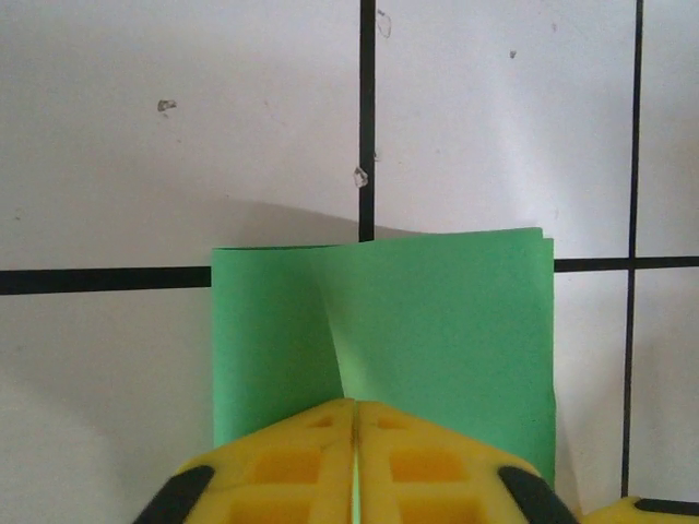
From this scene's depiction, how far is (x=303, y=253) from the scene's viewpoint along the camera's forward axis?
0.09 metres

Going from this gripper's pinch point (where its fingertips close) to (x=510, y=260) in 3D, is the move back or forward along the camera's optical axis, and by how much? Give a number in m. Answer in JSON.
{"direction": "forward", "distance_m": 0.022}

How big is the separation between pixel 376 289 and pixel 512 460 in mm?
43

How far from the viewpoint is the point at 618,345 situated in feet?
0.46

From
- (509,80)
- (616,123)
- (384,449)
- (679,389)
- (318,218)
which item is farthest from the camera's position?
(679,389)

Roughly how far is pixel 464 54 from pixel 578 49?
0.04 meters

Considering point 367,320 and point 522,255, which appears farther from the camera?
point 522,255

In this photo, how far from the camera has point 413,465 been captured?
0.07m

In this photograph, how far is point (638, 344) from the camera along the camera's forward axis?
14.5cm

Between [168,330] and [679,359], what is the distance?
0.573 feet

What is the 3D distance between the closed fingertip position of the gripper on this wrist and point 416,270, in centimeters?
3.7

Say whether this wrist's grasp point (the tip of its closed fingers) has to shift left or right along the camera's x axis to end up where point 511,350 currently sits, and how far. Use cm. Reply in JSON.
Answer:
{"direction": "right", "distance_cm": 4.3}

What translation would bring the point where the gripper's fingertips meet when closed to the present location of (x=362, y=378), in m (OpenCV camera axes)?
(0.002, -0.009, 0.002)

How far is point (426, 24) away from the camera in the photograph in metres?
0.10

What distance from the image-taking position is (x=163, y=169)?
7.8 cm

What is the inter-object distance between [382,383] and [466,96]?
2.90 inches

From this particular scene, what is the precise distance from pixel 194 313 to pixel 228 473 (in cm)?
3.1

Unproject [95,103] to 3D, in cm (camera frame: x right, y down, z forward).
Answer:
(-4.3, -2.8, 7.3)

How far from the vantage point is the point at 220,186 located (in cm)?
8.3

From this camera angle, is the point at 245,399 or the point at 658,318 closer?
the point at 245,399

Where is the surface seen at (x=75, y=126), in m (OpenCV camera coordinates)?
(-0.046, -0.023, 0.072)

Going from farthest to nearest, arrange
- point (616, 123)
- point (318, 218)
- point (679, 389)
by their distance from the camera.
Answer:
point (679, 389)
point (616, 123)
point (318, 218)

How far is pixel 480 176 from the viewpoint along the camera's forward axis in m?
0.11

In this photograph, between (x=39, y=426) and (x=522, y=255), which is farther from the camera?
(x=522, y=255)

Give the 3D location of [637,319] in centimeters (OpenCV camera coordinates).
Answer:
(9.7, 1.8, 14.4)

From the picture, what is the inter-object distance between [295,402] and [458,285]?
49 millimetres

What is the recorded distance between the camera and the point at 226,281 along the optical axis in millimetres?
83
